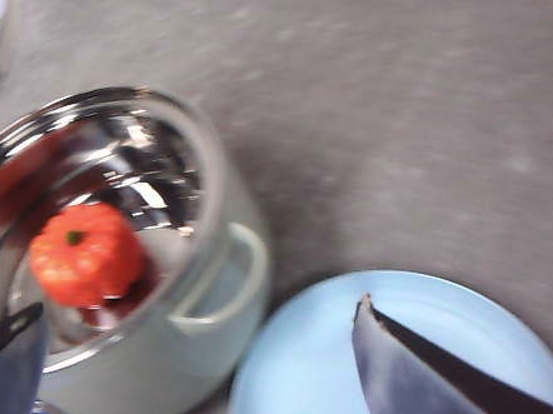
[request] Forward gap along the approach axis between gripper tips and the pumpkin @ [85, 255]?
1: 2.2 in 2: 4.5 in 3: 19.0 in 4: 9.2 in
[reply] 4
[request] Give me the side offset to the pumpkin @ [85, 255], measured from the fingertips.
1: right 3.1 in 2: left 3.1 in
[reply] 2
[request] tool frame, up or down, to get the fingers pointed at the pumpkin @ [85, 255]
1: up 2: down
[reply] 2
